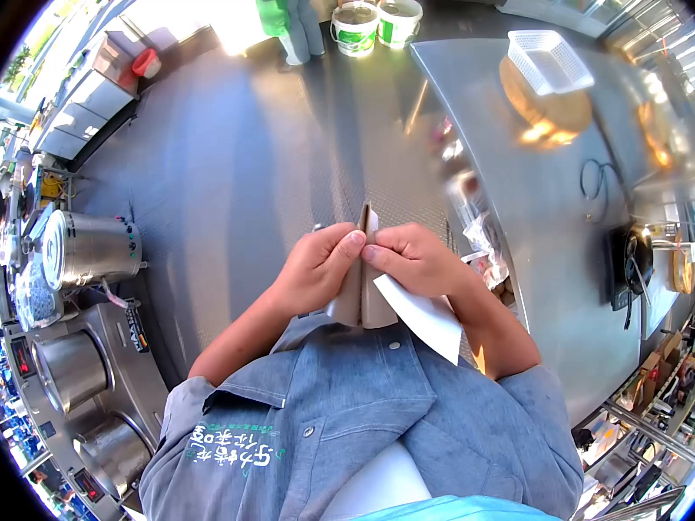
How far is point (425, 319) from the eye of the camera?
0.934 feet

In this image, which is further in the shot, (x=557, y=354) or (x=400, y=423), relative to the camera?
(x=557, y=354)

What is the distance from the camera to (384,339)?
343 mm

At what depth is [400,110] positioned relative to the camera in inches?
56.04

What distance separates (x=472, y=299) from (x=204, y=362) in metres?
0.382

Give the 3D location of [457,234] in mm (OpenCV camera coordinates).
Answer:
(593, -141, 1365)

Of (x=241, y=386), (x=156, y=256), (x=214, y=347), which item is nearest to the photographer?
(x=241, y=386)

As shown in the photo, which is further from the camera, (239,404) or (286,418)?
(239,404)

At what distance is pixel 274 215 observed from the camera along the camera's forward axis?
156.6 cm

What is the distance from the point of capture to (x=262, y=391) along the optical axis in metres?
0.240

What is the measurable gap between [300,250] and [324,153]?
1.350m

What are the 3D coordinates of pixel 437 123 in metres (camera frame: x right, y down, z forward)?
(0.464, -0.721, 1.216)

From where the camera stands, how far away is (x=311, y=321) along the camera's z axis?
43.6 centimetres

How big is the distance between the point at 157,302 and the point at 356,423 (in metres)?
1.992

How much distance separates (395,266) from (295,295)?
113 mm

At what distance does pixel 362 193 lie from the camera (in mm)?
1463

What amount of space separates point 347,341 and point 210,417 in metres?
0.206

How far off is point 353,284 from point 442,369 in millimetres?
152

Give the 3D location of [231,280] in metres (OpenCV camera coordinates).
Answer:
(-0.766, 0.133, 1.651)

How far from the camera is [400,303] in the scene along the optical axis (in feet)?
0.897

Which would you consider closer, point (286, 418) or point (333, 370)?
point (286, 418)

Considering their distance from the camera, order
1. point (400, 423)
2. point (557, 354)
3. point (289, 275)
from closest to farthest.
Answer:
1. point (400, 423)
2. point (289, 275)
3. point (557, 354)

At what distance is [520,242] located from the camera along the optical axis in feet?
2.361
